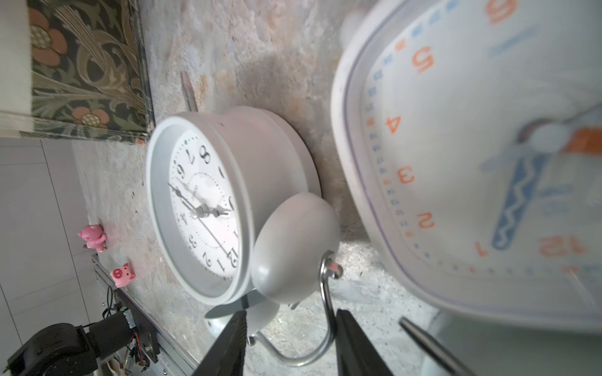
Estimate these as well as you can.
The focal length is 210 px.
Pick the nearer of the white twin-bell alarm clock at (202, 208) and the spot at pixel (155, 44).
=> the white twin-bell alarm clock at (202, 208)
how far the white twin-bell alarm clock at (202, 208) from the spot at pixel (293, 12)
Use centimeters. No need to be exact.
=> 12 centimeters
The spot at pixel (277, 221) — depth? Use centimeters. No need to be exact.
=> 9 centimeters
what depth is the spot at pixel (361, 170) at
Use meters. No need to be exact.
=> 0.07 meters
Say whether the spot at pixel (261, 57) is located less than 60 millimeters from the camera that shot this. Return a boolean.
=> false
